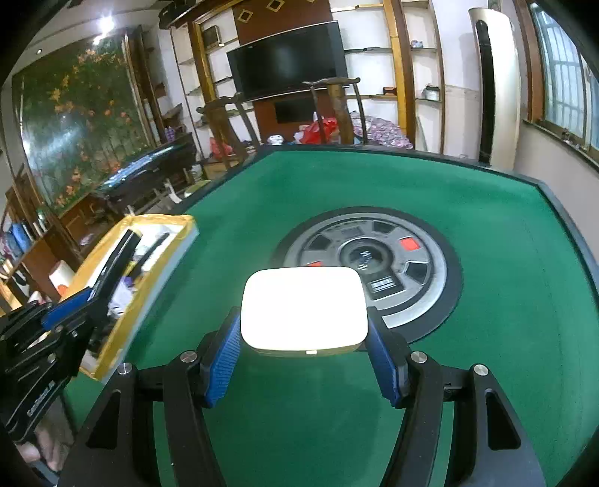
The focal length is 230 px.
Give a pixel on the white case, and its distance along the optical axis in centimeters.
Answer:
[303,308], 10.2 centimeters

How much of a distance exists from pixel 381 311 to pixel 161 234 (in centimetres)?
35.6

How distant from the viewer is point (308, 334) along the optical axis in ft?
0.310

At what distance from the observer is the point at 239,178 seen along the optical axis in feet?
1.764

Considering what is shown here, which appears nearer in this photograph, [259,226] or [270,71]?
[259,226]

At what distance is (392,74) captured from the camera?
1422 mm

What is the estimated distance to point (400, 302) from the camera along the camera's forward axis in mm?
205

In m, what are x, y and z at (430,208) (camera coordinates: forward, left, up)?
(0.315, -0.203, 0.070)

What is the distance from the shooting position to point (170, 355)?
199 mm

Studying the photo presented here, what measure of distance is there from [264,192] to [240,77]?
2307 mm

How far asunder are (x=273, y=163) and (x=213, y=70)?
8.475ft

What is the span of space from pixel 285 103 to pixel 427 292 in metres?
2.418

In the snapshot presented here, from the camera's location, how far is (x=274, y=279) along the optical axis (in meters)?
0.116

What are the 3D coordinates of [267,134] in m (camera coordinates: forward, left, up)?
(2.362, 0.376, 1.356)

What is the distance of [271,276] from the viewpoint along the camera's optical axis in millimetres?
117

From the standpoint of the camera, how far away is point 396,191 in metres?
0.366

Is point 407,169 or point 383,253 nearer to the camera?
point 383,253

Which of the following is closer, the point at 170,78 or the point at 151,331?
the point at 151,331
